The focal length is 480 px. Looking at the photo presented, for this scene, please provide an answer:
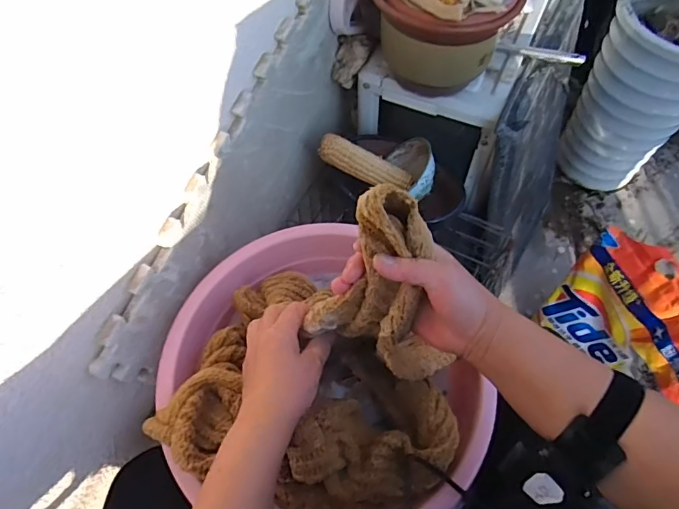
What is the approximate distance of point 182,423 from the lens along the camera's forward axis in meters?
0.435

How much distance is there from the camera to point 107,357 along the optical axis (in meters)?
0.511

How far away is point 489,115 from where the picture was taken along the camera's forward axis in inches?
27.20

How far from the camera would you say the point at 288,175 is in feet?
2.521

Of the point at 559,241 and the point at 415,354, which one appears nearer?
the point at 415,354

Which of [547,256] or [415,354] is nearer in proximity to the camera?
[415,354]

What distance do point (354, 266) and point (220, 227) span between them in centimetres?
28.5

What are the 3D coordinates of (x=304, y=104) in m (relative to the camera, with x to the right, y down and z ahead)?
(-0.053, -0.228, 0.719)

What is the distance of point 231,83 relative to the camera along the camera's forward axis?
0.547 metres

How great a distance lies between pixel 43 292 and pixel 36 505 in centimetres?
27.4

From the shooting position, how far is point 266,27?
582mm

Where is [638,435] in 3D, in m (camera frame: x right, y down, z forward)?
(0.194, 0.118, 0.309)

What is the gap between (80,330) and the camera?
476 millimetres

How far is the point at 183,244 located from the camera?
1.830ft

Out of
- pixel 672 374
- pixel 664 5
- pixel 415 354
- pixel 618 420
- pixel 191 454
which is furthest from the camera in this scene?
pixel 664 5

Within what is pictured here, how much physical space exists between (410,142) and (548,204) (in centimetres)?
63.6

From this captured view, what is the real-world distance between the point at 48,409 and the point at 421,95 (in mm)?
612

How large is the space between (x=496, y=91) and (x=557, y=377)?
1.627 ft

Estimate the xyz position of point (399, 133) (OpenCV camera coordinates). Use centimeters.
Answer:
(10.1, -20.3, 79.4)

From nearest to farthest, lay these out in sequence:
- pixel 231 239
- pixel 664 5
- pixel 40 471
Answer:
pixel 40 471 < pixel 231 239 < pixel 664 5

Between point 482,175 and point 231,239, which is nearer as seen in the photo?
point 231,239

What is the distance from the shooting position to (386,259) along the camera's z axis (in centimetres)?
37.2

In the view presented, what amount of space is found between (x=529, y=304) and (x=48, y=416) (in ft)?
3.267
